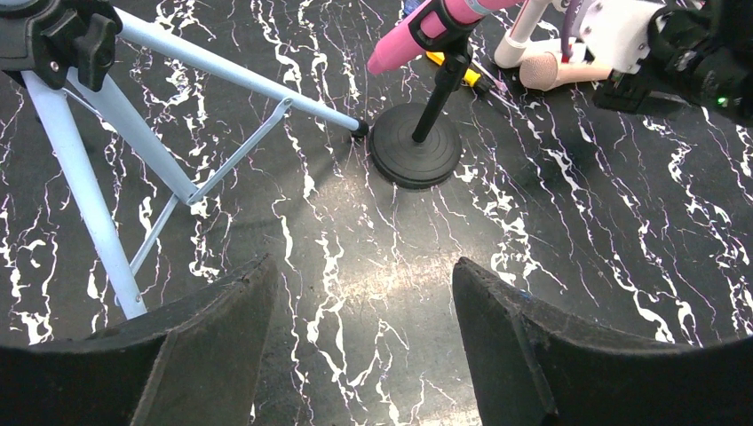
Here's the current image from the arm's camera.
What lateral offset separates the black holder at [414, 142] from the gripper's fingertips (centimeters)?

My estimate is 5.5 cm to the right.

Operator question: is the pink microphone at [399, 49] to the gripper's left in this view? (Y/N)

N

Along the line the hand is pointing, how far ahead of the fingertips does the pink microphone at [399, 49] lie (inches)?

The pink microphone at [399, 49]: 9.8 in.

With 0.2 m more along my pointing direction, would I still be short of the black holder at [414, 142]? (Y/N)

Y

